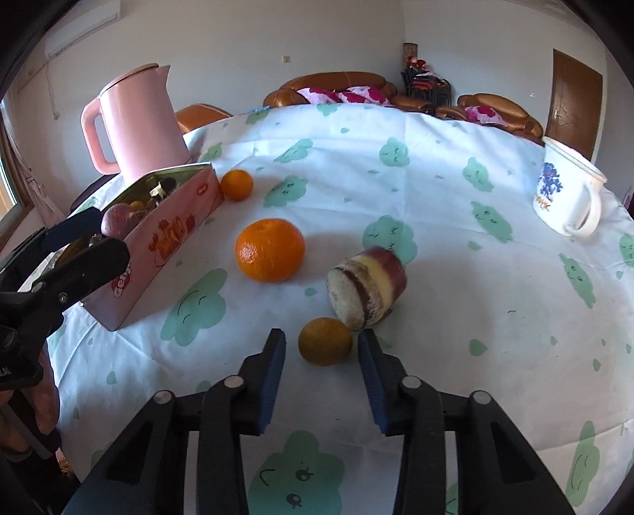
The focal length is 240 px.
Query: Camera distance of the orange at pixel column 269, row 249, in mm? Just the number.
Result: 147
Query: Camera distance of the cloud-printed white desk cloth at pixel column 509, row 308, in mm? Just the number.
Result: 131
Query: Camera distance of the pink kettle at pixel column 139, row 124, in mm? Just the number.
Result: 255
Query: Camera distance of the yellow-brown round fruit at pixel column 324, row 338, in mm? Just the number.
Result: 113
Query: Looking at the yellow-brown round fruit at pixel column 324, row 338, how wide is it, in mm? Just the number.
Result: 27
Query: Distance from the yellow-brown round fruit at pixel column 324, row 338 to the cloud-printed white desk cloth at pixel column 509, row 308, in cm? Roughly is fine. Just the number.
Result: 13
